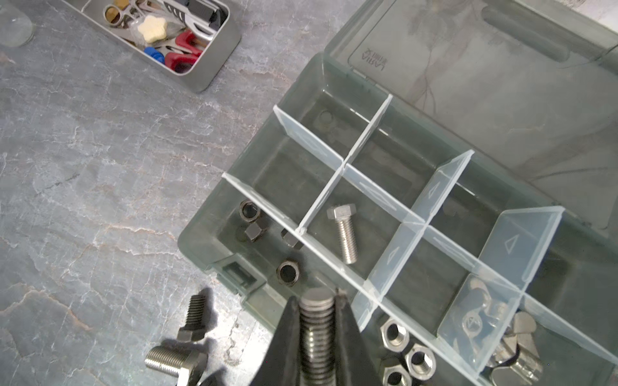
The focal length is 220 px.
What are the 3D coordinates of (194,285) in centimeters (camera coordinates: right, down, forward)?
(-11.7, 9.0, 21.4)

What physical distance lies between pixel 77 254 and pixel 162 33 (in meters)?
0.24

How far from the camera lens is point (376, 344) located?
19.4cm

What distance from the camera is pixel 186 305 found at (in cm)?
21.2

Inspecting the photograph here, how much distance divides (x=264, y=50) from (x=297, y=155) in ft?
0.42

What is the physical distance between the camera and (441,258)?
20.2 cm

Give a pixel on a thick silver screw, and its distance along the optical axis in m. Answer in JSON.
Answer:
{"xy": [317, 327], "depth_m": 0.082}

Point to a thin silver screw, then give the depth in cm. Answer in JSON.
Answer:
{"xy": [343, 234], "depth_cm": 19.5}

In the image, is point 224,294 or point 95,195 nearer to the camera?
point 224,294

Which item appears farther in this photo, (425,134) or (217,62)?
(217,62)

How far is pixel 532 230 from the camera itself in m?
0.16

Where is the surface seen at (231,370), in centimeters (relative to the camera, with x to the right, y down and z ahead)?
(-7.6, 15.7, 20.1)

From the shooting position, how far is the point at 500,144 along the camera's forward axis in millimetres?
218

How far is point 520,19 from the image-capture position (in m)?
0.24

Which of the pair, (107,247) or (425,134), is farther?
(107,247)

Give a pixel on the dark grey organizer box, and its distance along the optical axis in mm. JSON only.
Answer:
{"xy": [201, 247], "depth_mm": 189}

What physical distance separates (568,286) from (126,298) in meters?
0.41

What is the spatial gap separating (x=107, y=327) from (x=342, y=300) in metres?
0.26

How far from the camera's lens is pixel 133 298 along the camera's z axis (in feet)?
0.71

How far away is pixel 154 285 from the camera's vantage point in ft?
0.71
